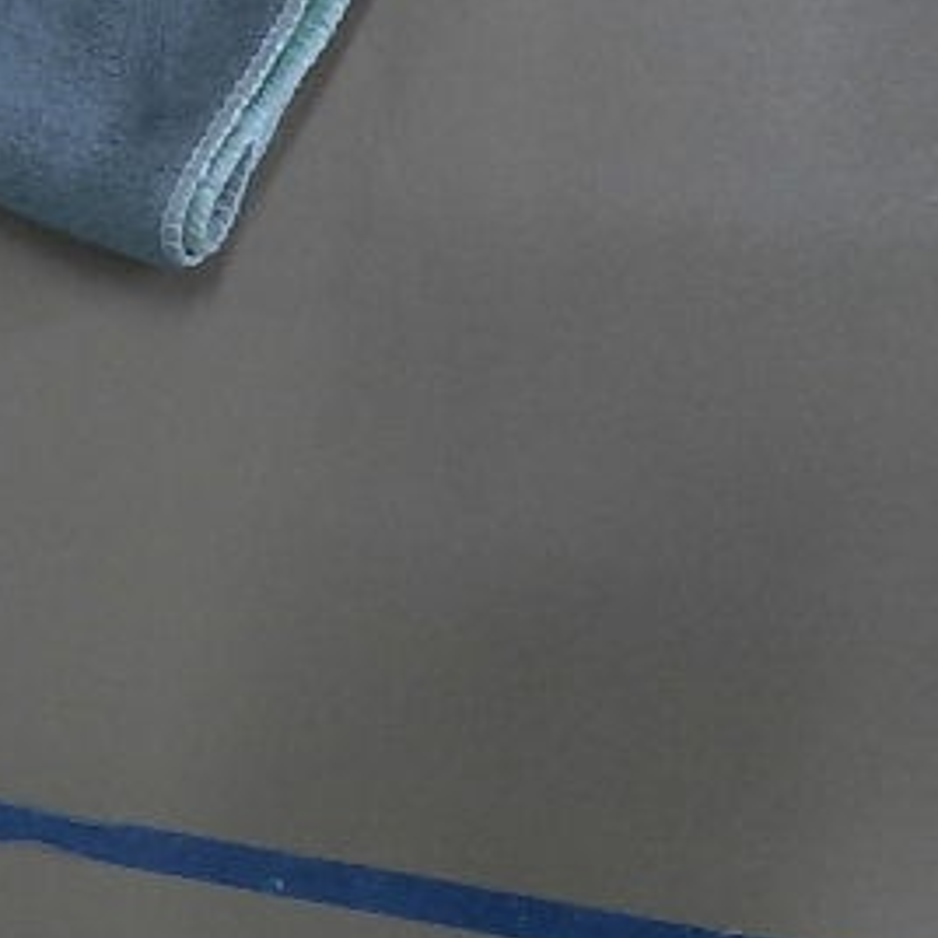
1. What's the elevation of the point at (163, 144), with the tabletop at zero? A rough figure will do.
Approximately 0.02 m
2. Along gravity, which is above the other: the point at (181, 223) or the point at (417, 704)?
The point at (181, 223)
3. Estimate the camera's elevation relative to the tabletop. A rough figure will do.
Approximately 0.36 m
